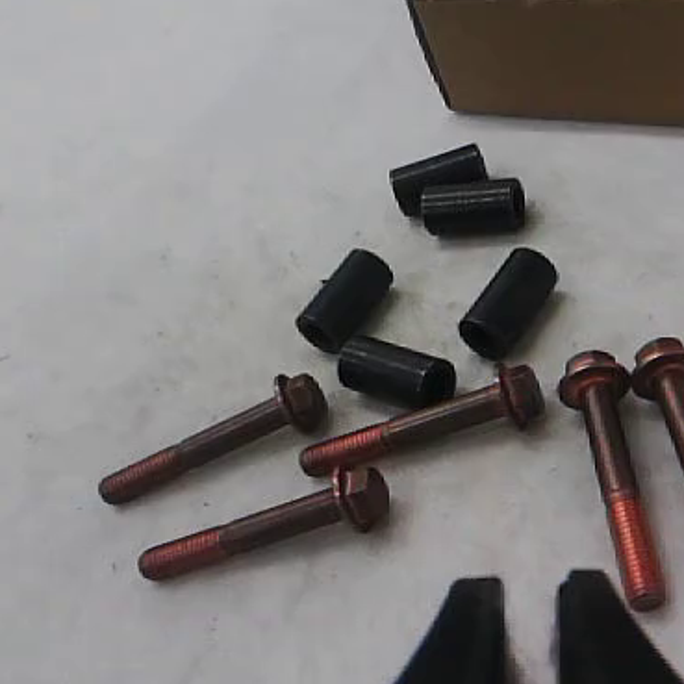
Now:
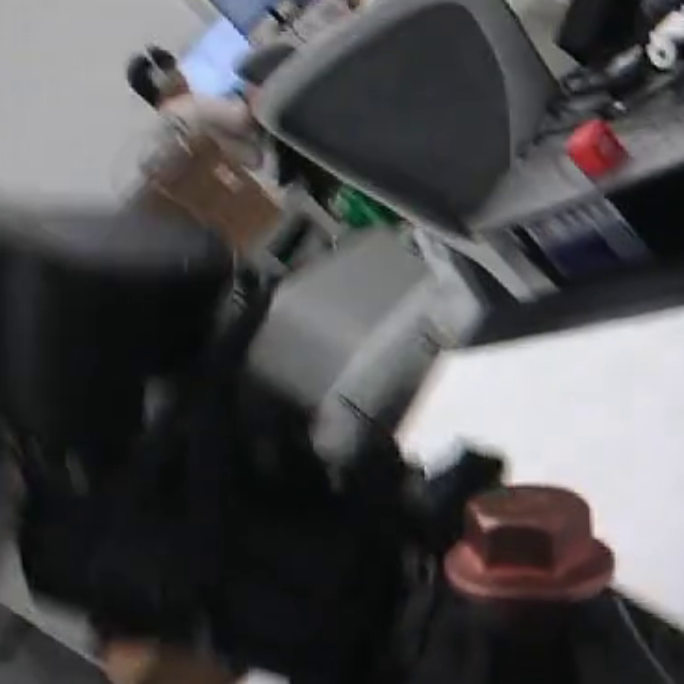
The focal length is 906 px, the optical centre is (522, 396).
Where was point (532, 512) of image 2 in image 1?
moved
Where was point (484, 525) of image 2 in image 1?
moved
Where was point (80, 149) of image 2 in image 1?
out of view
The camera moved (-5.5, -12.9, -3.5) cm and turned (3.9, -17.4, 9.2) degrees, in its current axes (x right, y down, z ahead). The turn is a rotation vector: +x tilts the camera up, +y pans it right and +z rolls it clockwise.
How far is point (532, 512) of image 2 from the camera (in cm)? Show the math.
In image 1: it moved, so can't triangulate
Depth ≈ 10.1 cm
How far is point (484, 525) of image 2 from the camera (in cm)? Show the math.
In image 1: it moved, so can't triangulate
Depth ≈ 10.0 cm
